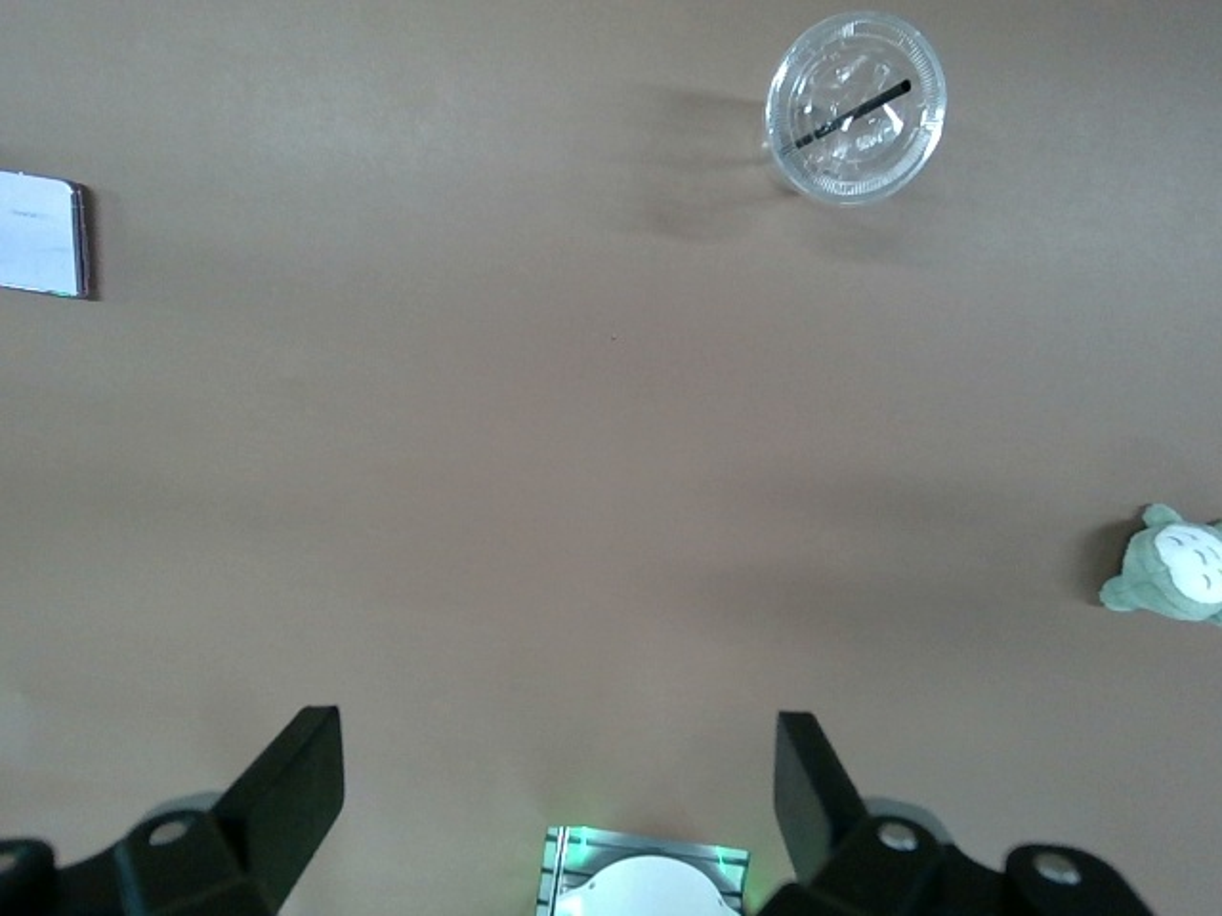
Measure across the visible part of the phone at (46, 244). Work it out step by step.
Actual size ≈ 8.6 cm
Opposite edges: (46, 178), (46, 294)
Size in the image = 294 - 178 = 116 px
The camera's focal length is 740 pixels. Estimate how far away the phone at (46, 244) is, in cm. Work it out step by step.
Distance = focal length · actual size / size in the image = 740 · 8.6 / 116 = 54.9 cm
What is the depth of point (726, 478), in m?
0.611
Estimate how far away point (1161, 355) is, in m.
0.574
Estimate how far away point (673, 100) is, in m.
0.538
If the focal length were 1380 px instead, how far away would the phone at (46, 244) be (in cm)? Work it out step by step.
Distance = focal length · actual size / size in the image = 1380 · 8.6 / 116 = 102.3 cm
